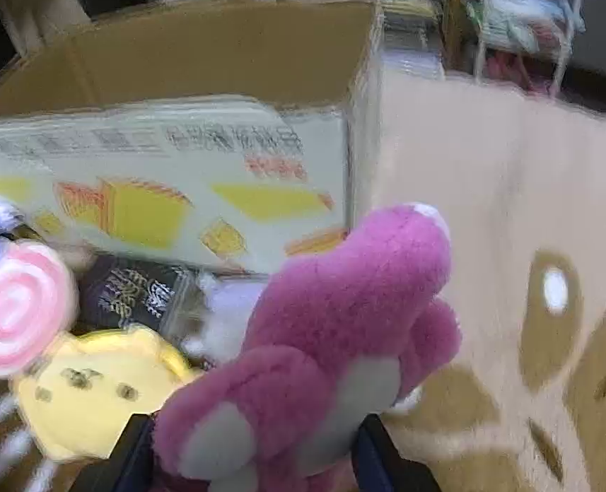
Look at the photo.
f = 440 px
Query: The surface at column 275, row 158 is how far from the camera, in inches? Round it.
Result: Roughly 7 inches
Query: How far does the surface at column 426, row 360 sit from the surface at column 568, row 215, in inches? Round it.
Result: Roughly 9 inches
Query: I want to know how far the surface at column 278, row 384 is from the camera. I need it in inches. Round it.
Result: Roughly 4 inches
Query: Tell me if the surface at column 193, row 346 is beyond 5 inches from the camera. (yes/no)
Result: Yes
